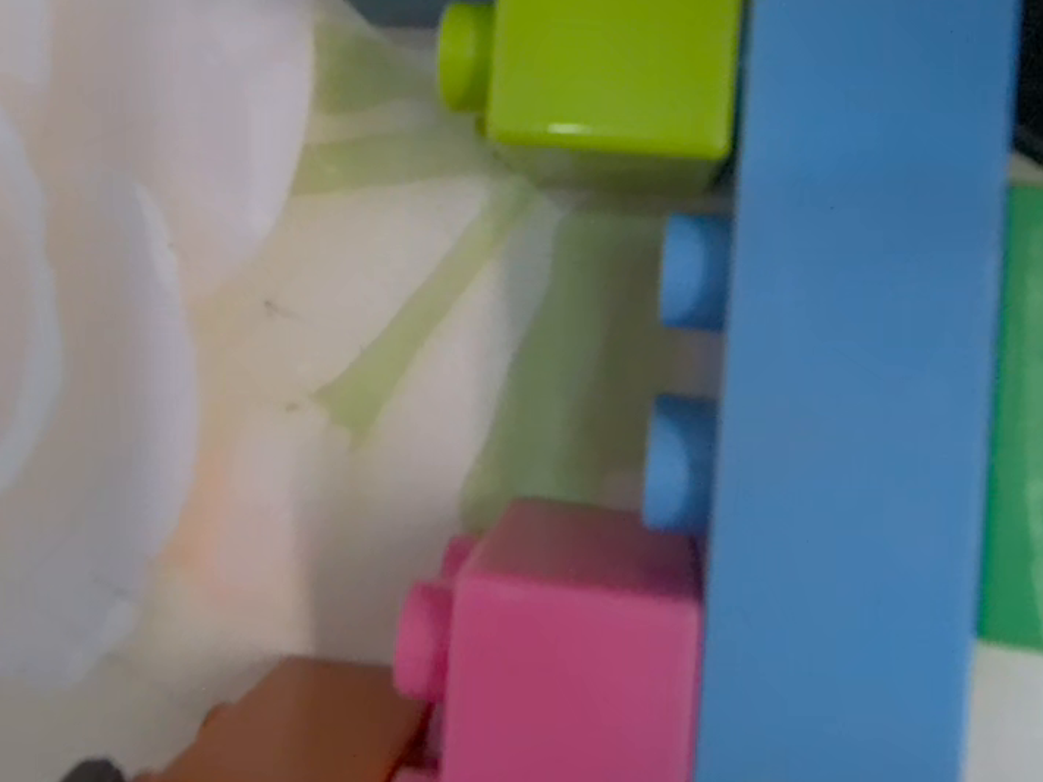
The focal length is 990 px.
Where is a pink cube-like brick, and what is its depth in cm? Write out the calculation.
Position in the image: (552, 646)
Opposite edges: (441, 761), (690, 779)
Apparent size = sqrt((690 - 441)**2 + (779 - 761)**2) = 250 px
Real size ~ 2.0 cm
Depth = focal length * real size / apparent size = 990 * 2.0 / 250 = 7.9 cm
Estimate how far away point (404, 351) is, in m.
0.116
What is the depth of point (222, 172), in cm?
12.0
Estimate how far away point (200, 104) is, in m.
0.121
